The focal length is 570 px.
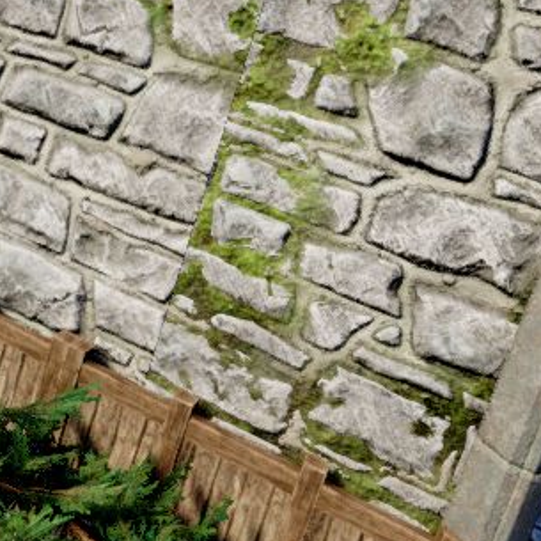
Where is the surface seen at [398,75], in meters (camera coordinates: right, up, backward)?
(0.85, 1.32, -3.70)

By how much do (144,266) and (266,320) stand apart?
3.42 ft

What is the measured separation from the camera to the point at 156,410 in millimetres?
4461

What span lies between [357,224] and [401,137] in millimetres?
663

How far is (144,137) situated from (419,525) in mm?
3319

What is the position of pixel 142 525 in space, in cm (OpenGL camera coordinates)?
(-77, -144, -365)

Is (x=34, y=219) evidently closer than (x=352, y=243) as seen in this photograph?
No

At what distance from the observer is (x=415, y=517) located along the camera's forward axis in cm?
434

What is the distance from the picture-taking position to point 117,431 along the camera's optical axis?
4.62 m

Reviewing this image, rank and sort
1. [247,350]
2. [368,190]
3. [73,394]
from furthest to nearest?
[247,350] > [368,190] > [73,394]

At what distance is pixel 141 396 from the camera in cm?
447

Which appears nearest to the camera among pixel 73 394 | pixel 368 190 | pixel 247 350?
pixel 73 394

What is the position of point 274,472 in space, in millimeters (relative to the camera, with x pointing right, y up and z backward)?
(-3, -1340, -4333)

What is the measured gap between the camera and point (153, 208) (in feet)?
14.3

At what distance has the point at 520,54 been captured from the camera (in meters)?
3.51

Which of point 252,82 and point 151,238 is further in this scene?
point 151,238

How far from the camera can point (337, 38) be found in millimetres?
3726

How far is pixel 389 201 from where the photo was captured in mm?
3903

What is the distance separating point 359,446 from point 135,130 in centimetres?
279

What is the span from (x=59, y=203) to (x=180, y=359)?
159 cm

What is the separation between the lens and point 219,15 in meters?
3.90

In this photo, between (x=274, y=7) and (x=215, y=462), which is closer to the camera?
(x=274, y=7)

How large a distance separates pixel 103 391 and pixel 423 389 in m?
2.33
